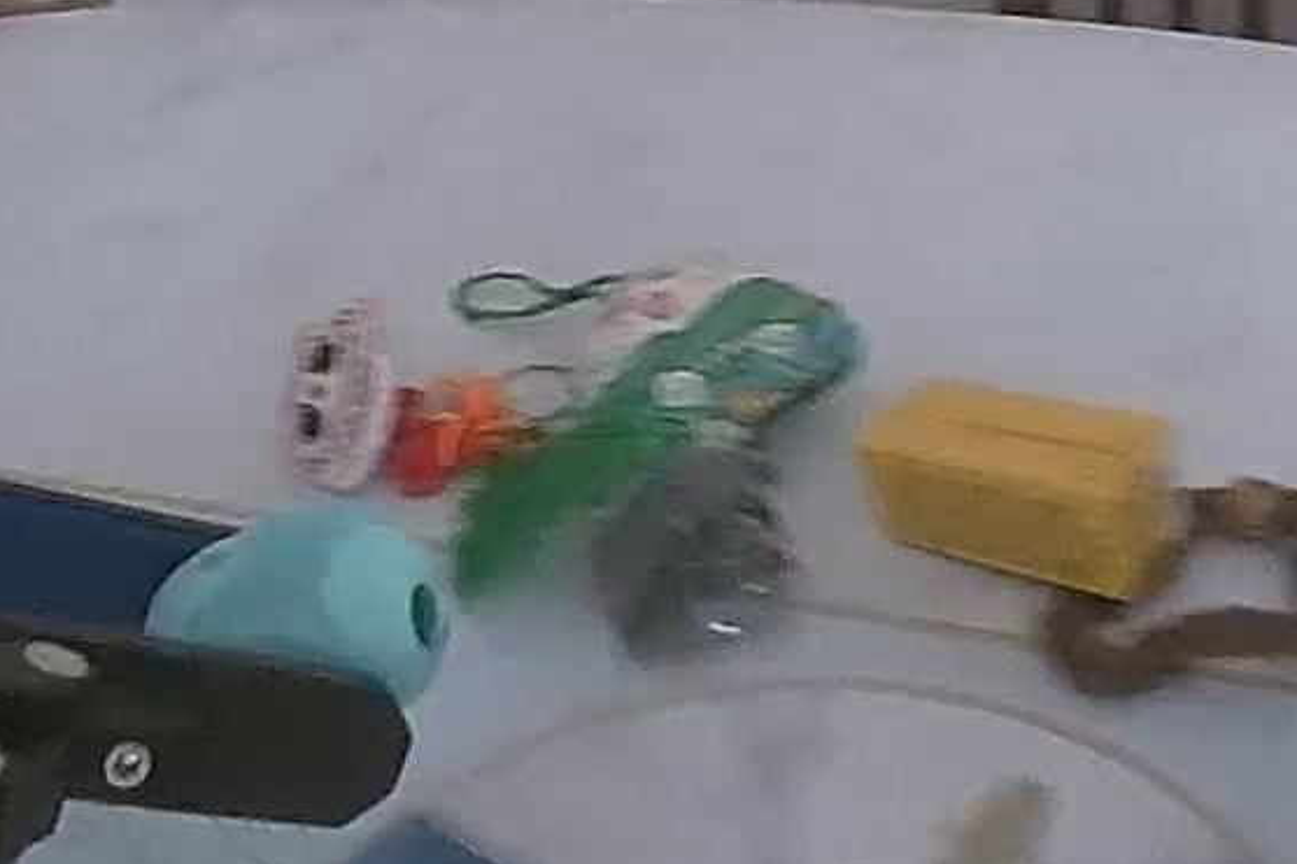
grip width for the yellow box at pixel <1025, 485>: 4.2 centimetres
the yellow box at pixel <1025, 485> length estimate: 7.8 centimetres
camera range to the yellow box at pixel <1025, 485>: 39.1 centimetres
